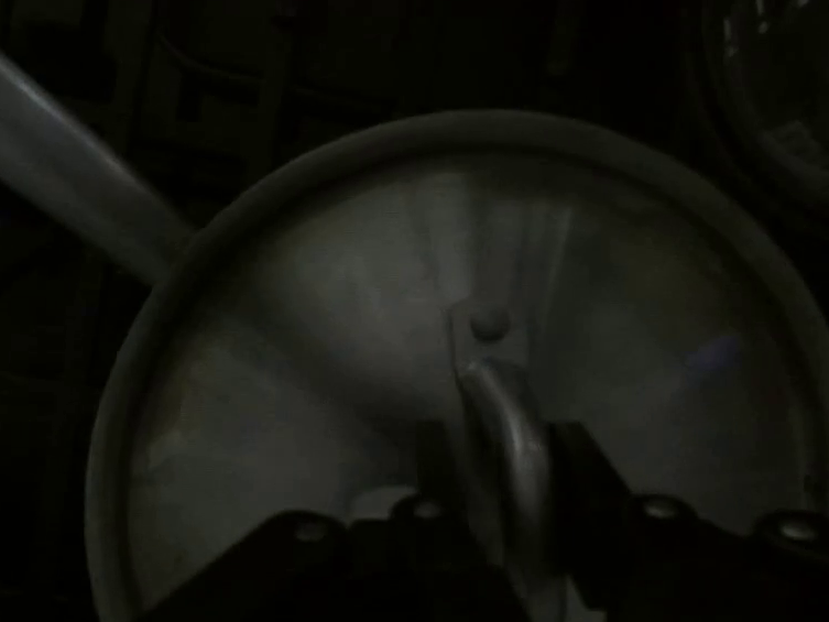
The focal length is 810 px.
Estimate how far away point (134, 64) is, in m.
0.293
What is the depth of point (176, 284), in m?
0.190
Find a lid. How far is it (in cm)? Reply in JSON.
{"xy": [284, 368], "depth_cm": 19.3}
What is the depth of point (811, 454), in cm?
19.6
